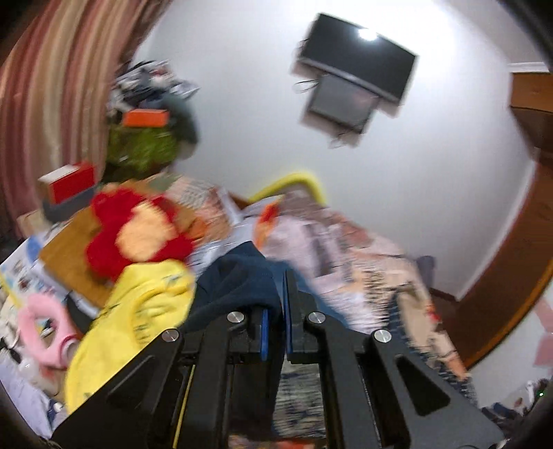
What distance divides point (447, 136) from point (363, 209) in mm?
890

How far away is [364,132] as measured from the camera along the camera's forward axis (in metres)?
1.223

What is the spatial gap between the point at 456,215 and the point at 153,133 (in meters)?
2.320

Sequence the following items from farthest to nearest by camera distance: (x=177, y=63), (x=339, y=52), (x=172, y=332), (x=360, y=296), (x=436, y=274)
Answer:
(x=436, y=274) → (x=177, y=63) → (x=339, y=52) → (x=360, y=296) → (x=172, y=332)

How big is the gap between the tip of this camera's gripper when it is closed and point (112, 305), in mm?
365

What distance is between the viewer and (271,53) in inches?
42.78

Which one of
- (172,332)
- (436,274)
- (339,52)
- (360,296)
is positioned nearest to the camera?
(172,332)

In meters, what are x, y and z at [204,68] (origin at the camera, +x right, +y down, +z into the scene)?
(-0.528, -1.123, 1.181)

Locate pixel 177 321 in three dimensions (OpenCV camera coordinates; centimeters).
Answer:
(-16.2, 16.0, 28.9)

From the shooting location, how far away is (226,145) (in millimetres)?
1426

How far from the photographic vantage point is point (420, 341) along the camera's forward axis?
1.203 ft

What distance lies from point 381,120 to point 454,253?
4.496 ft

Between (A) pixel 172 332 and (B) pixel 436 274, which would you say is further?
(B) pixel 436 274

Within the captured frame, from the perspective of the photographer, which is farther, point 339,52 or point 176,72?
point 176,72

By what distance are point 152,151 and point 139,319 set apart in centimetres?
121.9

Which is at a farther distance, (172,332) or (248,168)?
(248,168)

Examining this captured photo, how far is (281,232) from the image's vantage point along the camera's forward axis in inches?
22.61

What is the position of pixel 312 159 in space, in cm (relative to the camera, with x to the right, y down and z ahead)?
(23.5, -42.2, 137.4)

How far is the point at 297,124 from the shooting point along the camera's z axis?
1290mm

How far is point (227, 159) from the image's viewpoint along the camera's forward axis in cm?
147.1

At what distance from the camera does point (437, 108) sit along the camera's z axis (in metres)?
1.012

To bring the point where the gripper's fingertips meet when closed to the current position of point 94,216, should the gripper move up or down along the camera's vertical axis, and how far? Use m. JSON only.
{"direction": "up", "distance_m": 0.049}

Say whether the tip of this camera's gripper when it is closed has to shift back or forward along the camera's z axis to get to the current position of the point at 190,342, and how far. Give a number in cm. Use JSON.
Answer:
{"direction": "back", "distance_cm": 6.7}

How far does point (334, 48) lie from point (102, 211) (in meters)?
1.424

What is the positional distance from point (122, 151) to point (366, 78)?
1.616 metres

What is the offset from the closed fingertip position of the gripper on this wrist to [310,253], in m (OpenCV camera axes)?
(0.092, 0.052, 0.454)

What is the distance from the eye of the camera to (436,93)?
0.958m
